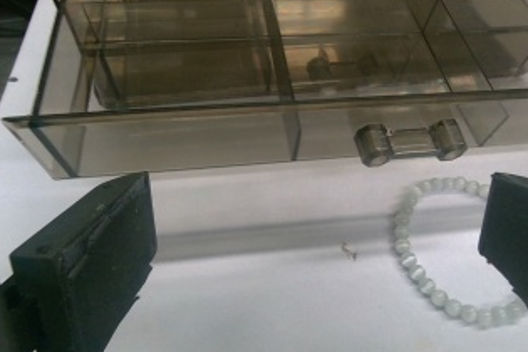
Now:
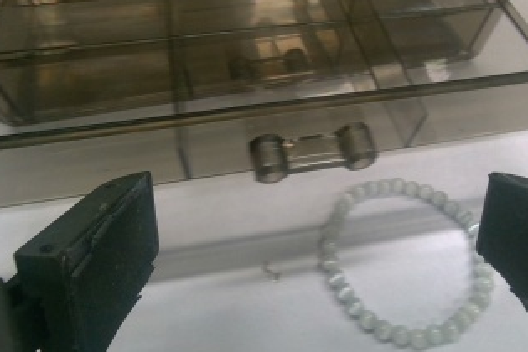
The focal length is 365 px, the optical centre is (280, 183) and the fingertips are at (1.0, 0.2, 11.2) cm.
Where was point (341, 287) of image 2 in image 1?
[413, 268]
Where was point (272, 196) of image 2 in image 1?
[347, 186]
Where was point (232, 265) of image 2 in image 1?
[314, 243]
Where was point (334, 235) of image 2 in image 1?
[405, 222]
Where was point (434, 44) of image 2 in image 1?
[493, 59]
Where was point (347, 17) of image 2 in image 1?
[421, 30]
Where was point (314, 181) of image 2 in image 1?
[383, 175]
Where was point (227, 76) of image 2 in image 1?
[306, 76]
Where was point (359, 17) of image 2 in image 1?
[434, 30]
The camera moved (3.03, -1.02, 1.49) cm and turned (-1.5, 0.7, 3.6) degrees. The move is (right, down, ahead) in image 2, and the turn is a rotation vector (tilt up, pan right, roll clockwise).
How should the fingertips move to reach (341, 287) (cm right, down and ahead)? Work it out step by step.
Same point in image 1: (413, 268)
Lens distortion: small
Corrected for the turn = (413, 268) rotated by (1.5, -0.7, -3.6) degrees = (412, 249)
Shift in x = 412 - 341 = 71 px
Pixels from centre = 412 - 280 = 132 px
Depth = (focal length * move right - pixels from centre * move ahead) / shift = (365 * 3.03 - 132 * 1.49) / 71 = (1105.95 - 196.68) / 71 = 909.27 / 71 = 12.8 cm
Right of the camera = (x - centre x) * depth / focal length = (341 - 280) * 12.8 / 365 = 2.1 cm
Down from the camera = (y - centre y) * depth / focal length = (287 - 183) * 12.8 / 365 = 3.6 cm
From the fingertips = (right, down, depth) - fingertips = (2.1, 3.6, 12.8) - (1.0, 0.2, 11.2) = (1.1, 3.4, 1.6) cm
Between the fingers? no
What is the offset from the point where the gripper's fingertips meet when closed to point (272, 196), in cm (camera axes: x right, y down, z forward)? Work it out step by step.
Same point in image 1: (347, 186)
Lens distortion: small
Corrected for the turn = (347, 186) rotated by (1.5, -0.7, -3.6) degrees = (342, 172)
Shift in x = 342 - 272 = 70 px
Pixels from centre = 342 - 280 = 62 px
Depth = (focal length * move right - pixels from centre * move ahead) / shift = (365 * 3.03 - 62 * 1.49) / 70 = (1105.95 - 92.38) / 70 = 1013.57 / 70 = 14.5 cm
Right of the camera = (x - centre x) * depth / focal length = (272 - 280) * 14.5 / 365 = -0.3 cm
Down from the camera = (y - centre y) * depth / focal length = (196 - 183) * 14.5 / 365 = 0.5 cm
From the fingertips = (right, down, depth) - fingertips = (-0.3, 0.5, 14.5) - (1.0, 0.2, 11.2) = (-1.3, 0.3, 3.3) cm
Between the fingers? no
